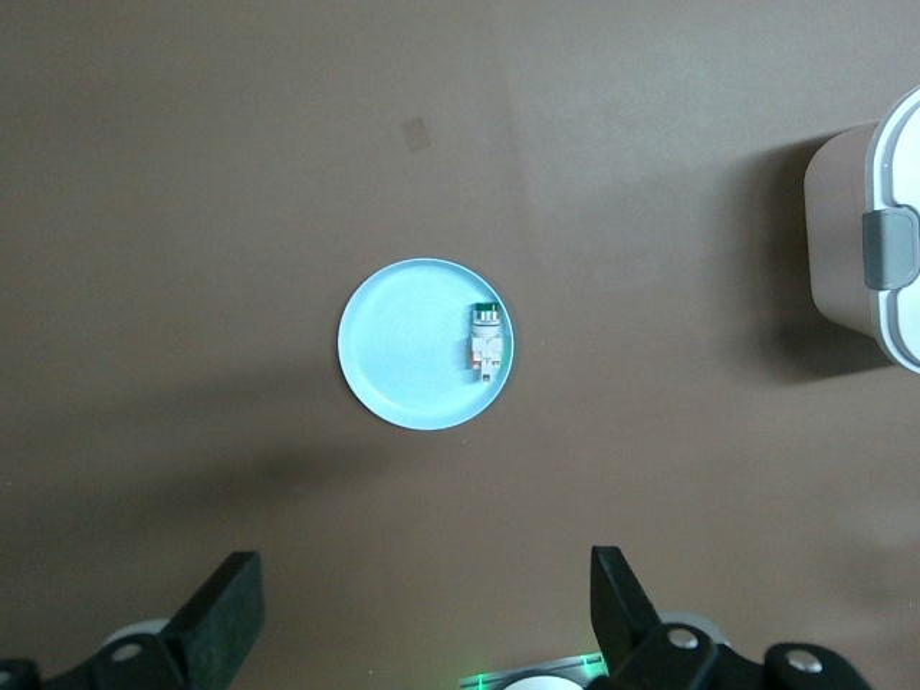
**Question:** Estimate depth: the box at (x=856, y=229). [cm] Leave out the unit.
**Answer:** 47.1

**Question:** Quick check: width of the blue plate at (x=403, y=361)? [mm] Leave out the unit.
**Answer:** 188

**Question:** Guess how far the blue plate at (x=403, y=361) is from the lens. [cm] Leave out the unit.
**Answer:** 60.6

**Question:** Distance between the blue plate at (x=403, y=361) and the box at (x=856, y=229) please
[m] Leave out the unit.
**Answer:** 0.438

